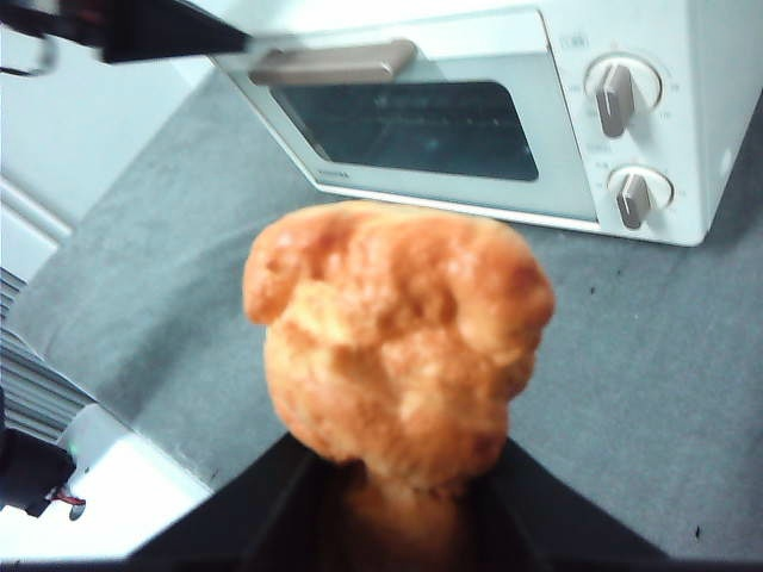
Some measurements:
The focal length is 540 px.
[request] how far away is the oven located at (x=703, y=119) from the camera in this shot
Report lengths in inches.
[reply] Somewhere near 10.4 inches.
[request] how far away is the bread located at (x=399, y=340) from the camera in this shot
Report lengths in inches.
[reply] Somewhere near 3.2 inches.
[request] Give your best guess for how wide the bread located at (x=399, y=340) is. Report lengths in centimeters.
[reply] The bread located at (x=399, y=340): about 4.7 centimeters.
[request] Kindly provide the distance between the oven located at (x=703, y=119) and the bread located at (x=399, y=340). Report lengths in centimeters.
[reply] About 25.6 centimeters.
